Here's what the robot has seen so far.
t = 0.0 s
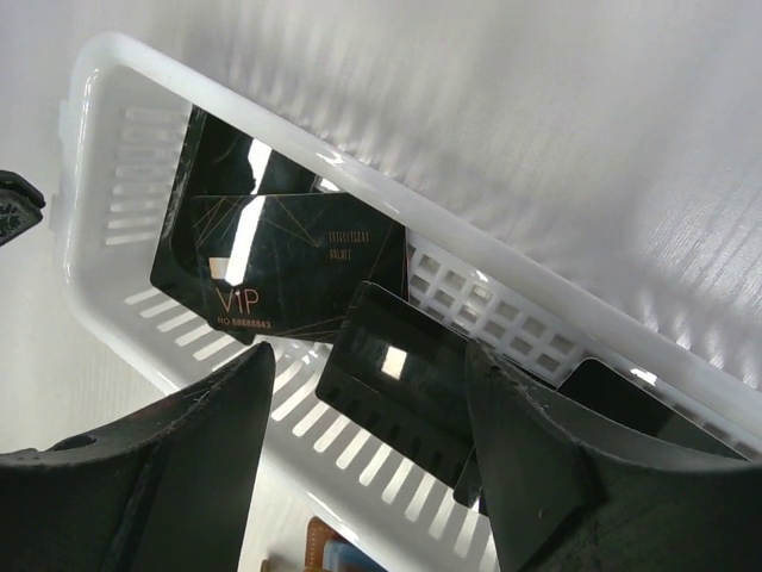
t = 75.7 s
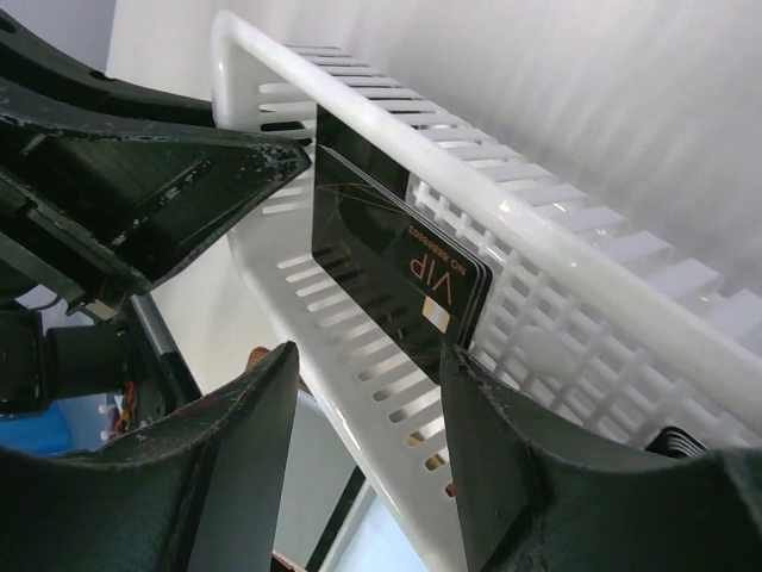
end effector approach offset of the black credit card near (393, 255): 3.2 cm.
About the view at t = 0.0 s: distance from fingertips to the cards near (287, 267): 4.9 cm.
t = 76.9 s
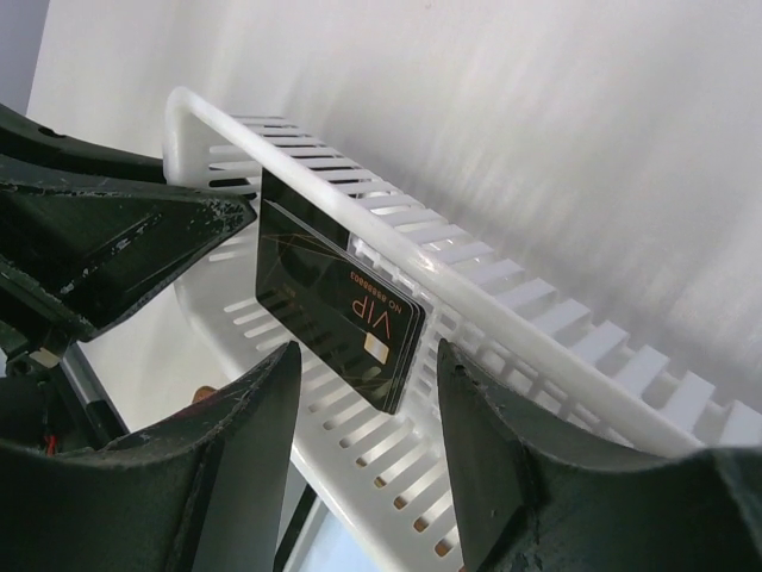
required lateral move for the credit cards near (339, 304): Left.
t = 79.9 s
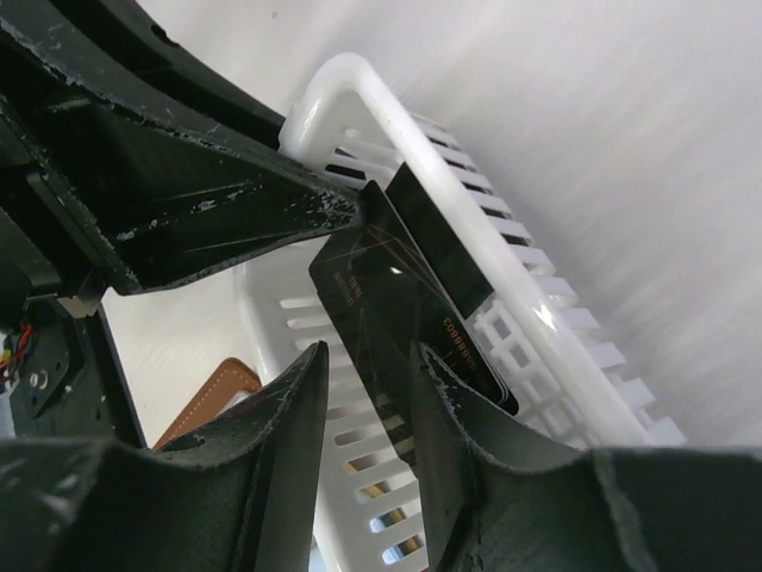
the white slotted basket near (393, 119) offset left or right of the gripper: Right: 0.7 cm.
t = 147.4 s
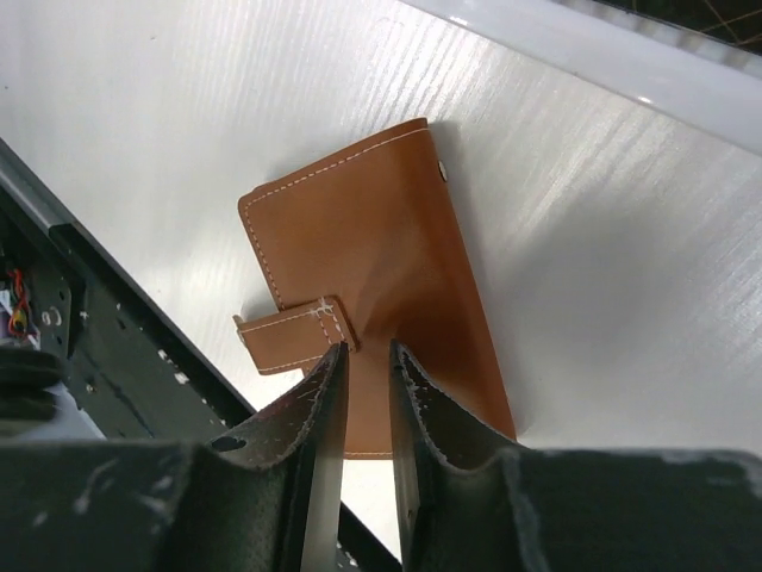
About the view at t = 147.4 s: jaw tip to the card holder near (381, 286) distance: 2.2 cm.
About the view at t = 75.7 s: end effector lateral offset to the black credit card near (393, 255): Right: 0.8 cm.
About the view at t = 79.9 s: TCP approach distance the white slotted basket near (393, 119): 2.6 cm.
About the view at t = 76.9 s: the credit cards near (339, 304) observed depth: 17.7 cm.
